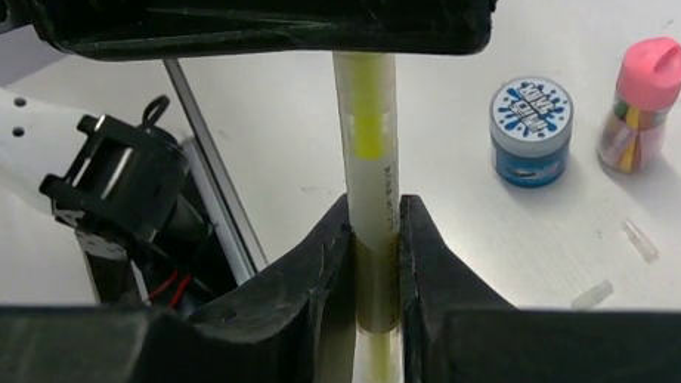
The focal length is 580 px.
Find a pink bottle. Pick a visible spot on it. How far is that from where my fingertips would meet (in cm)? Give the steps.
Where the fingertips would meet: at (380, 208), depth ≈ 14.9 cm
Pink bottle: at (653, 70), depth ≈ 37.2 cm
Forward = object depth - fingertip depth = 37.2 - 14.9 = 22.3 cm
Right of the fingertips ≈ 16.7 cm
Down from the fingertips ≈ -6.0 cm
Distance = √(forward² + right² + down²) = √(22.3² + 16.7² + (-6.0)²) = 28.5 cm
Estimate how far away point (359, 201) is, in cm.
11.0
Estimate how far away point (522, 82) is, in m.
0.456
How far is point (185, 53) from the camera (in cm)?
9.5
